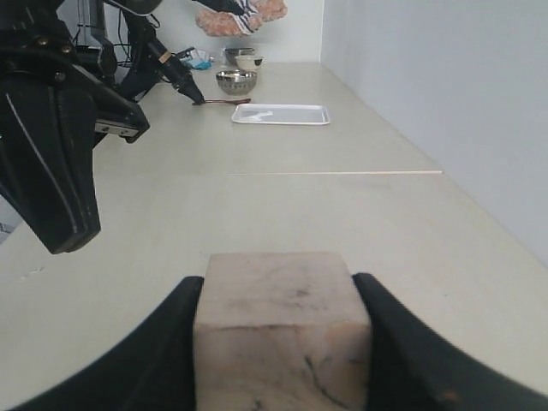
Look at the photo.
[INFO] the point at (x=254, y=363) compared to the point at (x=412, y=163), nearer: The point at (x=254, y=363).
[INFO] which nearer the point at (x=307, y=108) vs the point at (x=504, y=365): The point at (x=504, y=365).
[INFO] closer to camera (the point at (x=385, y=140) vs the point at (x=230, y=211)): The point at (x=230, y=211).
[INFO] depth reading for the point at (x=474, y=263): 22 in.
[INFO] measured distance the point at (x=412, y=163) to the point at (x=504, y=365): 21 in.
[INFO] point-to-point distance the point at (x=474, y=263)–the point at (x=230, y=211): 14 in.
